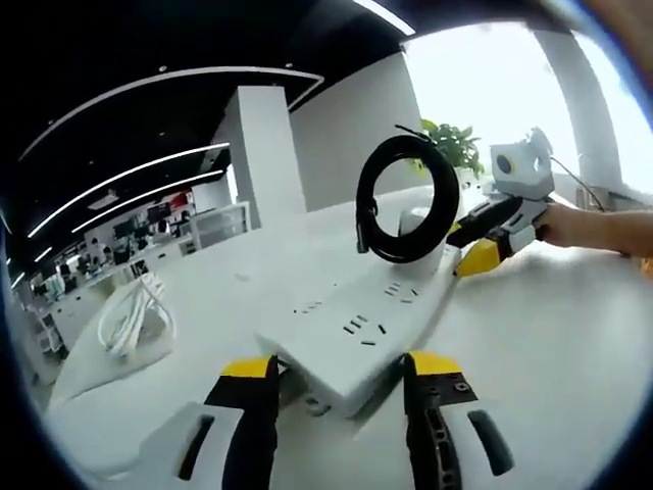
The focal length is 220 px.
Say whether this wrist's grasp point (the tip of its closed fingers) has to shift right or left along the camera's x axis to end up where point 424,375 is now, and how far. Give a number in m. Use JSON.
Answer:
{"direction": "right", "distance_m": 0.041}

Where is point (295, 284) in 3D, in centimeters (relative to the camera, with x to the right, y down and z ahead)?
(-5.1, 3.3, 26.5)

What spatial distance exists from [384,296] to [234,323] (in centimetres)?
15.1

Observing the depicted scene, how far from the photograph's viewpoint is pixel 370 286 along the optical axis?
0.159m

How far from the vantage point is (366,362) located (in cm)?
9.7

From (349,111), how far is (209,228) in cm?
242.0

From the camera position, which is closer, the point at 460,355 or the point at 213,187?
the point at 460,355

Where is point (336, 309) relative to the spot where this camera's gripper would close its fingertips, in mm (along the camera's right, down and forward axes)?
(2, -17, 12)

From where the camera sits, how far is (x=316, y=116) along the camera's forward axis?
292.7 centimetres

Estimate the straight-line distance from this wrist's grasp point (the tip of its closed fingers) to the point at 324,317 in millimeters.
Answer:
15

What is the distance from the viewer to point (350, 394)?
3.31 inches

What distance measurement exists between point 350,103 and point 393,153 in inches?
120.34

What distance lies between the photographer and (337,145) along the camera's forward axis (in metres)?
2.872

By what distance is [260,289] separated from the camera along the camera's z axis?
0.267 metres

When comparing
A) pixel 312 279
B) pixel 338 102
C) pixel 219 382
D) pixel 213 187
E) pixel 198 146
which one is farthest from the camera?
pixel 213 187

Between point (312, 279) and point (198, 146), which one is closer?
point (312, 279)

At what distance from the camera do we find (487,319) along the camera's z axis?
5.13 inches

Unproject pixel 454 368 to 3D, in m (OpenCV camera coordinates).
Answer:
(0.055, 0.051, 0.080)

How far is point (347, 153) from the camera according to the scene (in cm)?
280.8

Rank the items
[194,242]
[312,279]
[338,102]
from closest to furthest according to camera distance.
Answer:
1. [312,279]
2. [194,242]
3. [338,102]

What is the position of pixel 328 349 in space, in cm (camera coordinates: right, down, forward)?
(-0.4, 4.9, 10.7)

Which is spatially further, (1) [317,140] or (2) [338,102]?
(1) [317,140]

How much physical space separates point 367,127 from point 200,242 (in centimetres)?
238.0

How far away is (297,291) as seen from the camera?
24.4cm

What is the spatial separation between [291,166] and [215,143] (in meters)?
2.388

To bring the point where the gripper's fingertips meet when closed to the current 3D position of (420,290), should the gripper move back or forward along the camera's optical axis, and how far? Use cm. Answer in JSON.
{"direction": "forward", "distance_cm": 2.4}

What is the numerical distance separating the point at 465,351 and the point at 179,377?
0.214 meters
